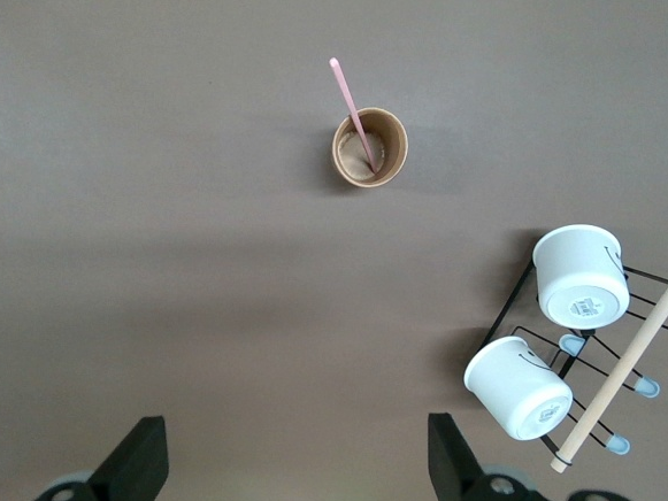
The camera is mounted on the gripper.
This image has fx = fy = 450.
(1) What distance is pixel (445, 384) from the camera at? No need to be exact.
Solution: 65cm
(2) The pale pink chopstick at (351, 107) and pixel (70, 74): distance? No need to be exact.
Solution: 39cm
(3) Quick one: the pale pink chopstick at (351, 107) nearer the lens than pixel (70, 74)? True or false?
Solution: true
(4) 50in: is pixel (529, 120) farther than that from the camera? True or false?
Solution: false
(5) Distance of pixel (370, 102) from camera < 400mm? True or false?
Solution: false
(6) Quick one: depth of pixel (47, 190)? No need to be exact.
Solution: 59cm
